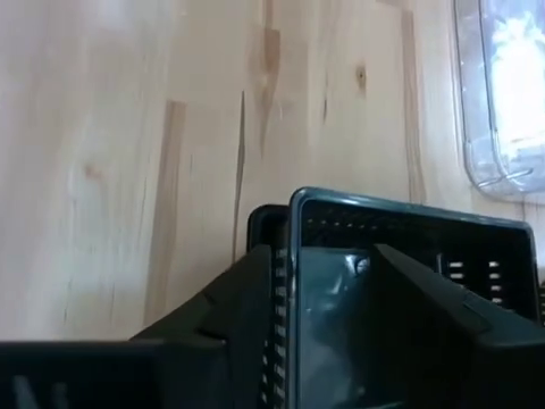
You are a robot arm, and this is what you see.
how far away is point [265, 331] from point [236, 71]
Use centimetres. 18.6 centimeters
how far away is point [119, 74] from point [390, 88]
Use centimetres. 18.1 centimeters
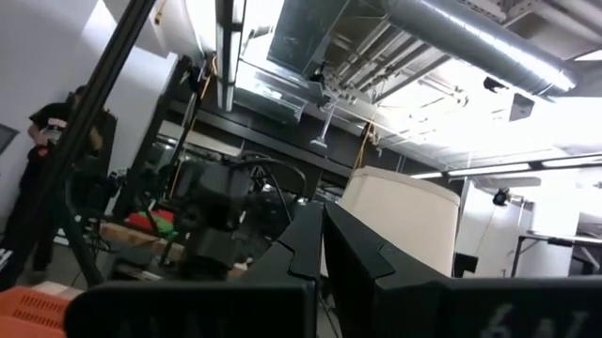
how far away is point [397, 118] from point [275, 95]
Use centimetres. 194.6 centimeters
how far away is point [370, 52] from point [243, 66]
Use centimetres. 187.0 centimeters
